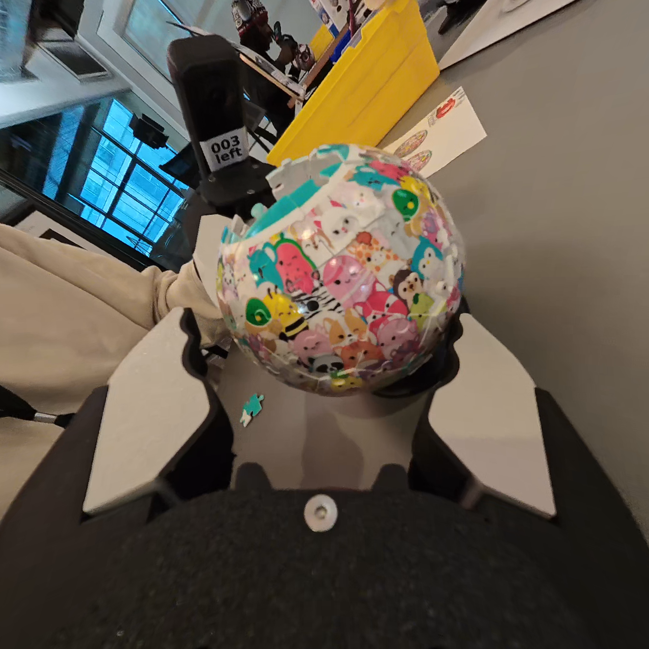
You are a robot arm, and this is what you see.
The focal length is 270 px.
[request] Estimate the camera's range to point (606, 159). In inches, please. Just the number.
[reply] 6.0
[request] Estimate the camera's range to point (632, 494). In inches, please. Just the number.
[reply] 3.5
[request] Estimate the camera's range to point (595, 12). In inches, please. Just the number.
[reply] 8.7
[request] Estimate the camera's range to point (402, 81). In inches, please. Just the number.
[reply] 15.1
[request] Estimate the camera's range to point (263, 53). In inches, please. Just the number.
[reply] 75.2
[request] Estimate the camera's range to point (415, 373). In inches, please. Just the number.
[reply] 6.4
